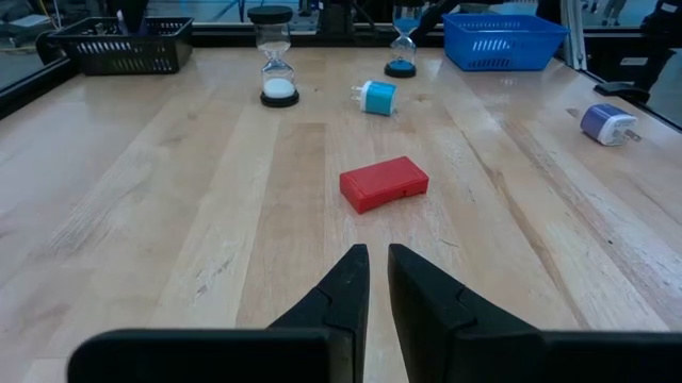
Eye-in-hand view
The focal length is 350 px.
The up/down offset of the white-sand hourglass from the tool axis, in the gripper frame, is seven centimetres up.
The lateral correction needed for the red block is to the right.
Lining my fingers up with the white-sand hourglass takes a sideways move of eight centimetres to the left.
Looking through the wrist camera, the vertical separation between the gripper's forward line and the blue-and-white adapter is three centimetres up.
